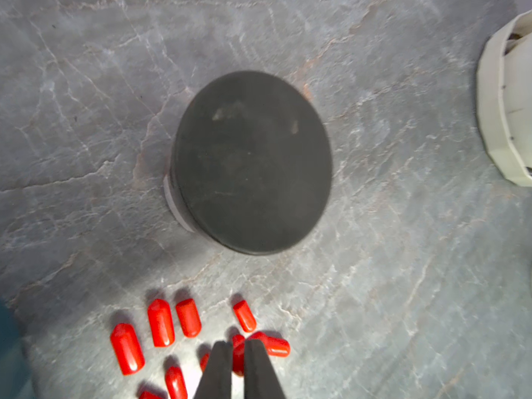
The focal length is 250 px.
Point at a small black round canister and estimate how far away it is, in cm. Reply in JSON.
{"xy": [250, 163], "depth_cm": 9.9}
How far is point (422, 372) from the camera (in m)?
0.213
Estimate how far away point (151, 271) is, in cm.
14.2
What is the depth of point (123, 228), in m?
0.138
